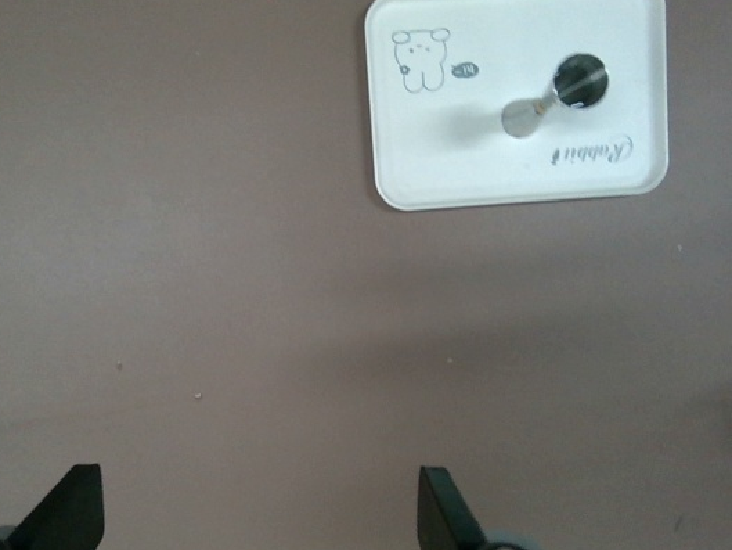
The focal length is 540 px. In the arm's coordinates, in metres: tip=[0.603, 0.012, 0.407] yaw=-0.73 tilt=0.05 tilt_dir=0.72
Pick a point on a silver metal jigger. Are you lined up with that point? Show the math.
Silver metal jigger: pixel (580, 83)
Going straight down, the gripper lands at: (282, 341)
Error right in the image ~ 0.256 m
Error up in the image ~ 0.224 m
Image right, in the arm's axes = (cos(yaw), sin(yaw)) = (cos(-0.73), sin(-0.73)) = (0.745, -0.667)
Image up, in the arm's axes = (-sin(yaw), cos(yaw)) = (0.667, 0.745)
Move = error right * image right + error up * image up = 0.256 * (0.745, -0.667) + 0.224 * (0.667, 0.745) = (0.340, -0.004) m
Goal = tip + move = (0.603, 0.012) + (0.340, -0.004) = (0.943, 0.008) m
Length of the move = sqrt(0.340**2 + (-0.004)**2) = 0.340 m
Lined up (within 0.02 m)? 0.340 >= 0.02, so no
